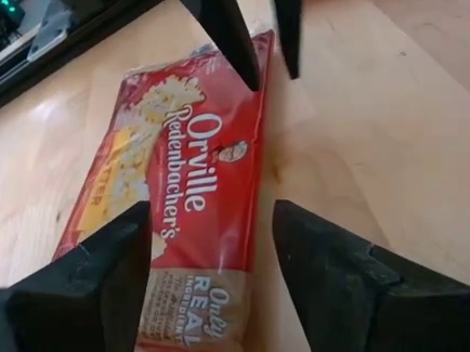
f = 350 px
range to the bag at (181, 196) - 15.2 centimetres
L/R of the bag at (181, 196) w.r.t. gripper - left
